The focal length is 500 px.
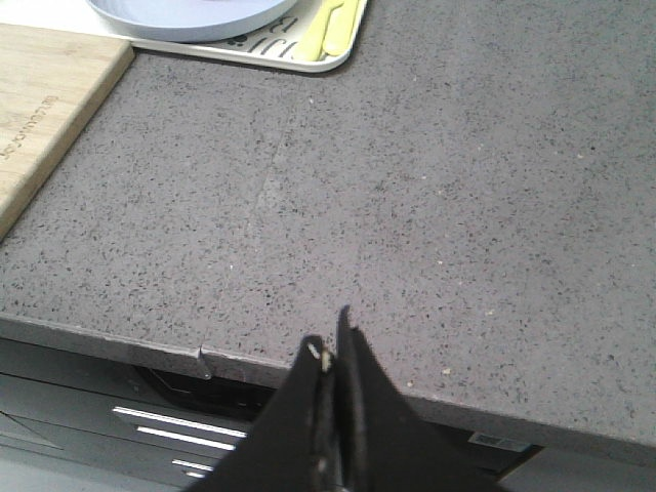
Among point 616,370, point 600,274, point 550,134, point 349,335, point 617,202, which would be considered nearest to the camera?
point 349,335

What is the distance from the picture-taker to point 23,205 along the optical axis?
0.350 metres

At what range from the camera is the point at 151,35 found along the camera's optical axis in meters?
0.440

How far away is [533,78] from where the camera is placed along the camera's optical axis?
43.5cm

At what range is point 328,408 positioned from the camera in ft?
0.288

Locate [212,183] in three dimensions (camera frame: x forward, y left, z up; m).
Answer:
(0.364, 0.081, 0.036)

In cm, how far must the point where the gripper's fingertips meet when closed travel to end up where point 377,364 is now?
2.1

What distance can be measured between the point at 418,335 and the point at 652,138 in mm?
255

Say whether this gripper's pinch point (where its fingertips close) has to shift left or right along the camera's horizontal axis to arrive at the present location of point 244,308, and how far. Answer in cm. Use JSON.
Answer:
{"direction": "left", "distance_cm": 5.2}

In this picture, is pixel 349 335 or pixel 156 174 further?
pixel 156 174

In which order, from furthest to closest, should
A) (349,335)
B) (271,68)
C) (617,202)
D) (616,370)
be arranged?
1. (271,68)
2. (617,202)
3. (616,370)
4. (349,335)

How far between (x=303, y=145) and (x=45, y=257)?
19.3 cm

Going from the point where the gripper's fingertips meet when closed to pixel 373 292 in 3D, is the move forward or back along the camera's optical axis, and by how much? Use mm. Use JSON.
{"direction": "forward", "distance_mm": 195}

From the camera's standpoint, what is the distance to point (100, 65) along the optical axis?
42.4 centimetres

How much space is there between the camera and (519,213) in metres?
0.348

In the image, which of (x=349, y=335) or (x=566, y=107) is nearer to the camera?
(x=349, y=335)

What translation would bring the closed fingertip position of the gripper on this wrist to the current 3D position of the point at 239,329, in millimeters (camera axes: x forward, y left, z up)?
(181, 53, -24)

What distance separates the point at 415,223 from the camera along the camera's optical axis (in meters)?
0.342

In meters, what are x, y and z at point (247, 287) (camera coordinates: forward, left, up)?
(0.314, 0.048, -0.033)

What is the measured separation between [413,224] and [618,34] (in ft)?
1.010

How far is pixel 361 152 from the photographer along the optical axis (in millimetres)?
383

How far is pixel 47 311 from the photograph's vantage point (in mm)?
308

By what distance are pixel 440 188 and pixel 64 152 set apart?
11.04 inches

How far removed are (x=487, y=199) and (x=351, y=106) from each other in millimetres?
136

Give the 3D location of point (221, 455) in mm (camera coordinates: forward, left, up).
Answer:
(597, 121, -260)

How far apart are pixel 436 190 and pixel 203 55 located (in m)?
0.239

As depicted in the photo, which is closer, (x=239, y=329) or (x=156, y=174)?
(x=239, y=329)
